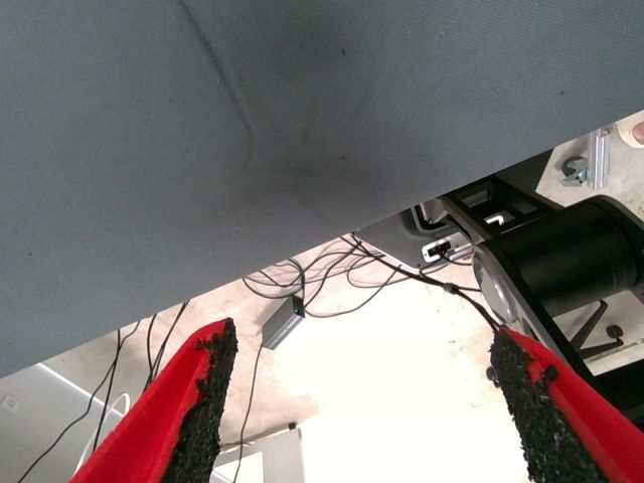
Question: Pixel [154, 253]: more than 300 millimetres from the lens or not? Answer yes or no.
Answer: no

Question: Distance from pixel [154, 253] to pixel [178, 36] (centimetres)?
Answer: around 10.1 centimetres

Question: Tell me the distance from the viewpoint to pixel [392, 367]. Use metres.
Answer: around 1.729 metres

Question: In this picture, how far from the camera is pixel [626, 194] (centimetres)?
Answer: around 135.4 centimetres

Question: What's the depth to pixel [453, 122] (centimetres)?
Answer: around 18.0 centimetres

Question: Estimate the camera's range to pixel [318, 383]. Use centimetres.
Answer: around 171.7 centimetres

